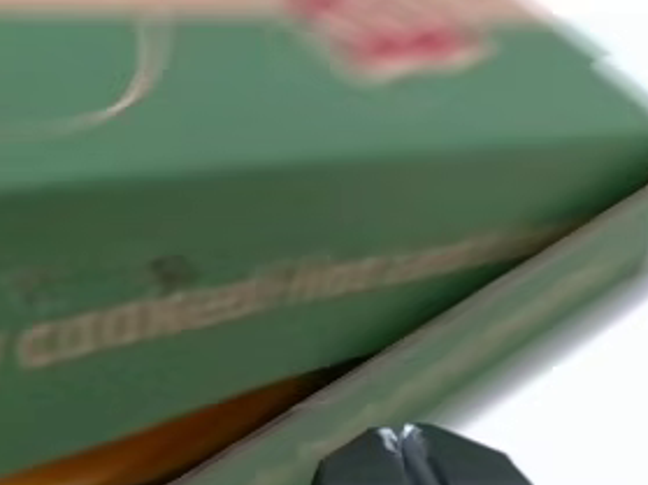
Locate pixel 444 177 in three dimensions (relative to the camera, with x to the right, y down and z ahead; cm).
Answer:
(2.0, -1.0, 15.4)

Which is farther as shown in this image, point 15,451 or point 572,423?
point 572,423

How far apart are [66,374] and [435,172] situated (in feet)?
0.220

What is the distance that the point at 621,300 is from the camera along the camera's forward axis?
209mm

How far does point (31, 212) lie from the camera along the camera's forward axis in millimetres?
107

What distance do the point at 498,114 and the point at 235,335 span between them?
6.4cm

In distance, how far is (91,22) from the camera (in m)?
0.139

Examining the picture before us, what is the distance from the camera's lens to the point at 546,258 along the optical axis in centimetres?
17.9

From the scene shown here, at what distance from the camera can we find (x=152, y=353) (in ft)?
0.433

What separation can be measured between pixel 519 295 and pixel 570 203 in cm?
2.1

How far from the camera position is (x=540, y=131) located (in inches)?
6.64

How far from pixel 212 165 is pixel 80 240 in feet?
0.065

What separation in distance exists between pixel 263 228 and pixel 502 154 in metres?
0.052

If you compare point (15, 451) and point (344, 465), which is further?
point (15, 451)

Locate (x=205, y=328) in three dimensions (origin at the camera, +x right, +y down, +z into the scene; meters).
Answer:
(-0.018, 0.013, 0.135)

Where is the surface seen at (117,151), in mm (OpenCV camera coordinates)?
(-26, -11, 116)

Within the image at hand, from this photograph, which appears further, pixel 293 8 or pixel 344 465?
pixel 293 8

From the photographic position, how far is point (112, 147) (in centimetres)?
11.6

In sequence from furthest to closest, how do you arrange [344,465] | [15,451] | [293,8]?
[293,8] → [15,451] → [344,465]

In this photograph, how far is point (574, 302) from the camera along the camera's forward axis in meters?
0.201

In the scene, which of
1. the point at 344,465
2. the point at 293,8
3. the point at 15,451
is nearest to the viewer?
the point at 344,465

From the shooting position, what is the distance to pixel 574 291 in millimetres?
197

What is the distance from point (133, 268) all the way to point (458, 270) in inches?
2.79
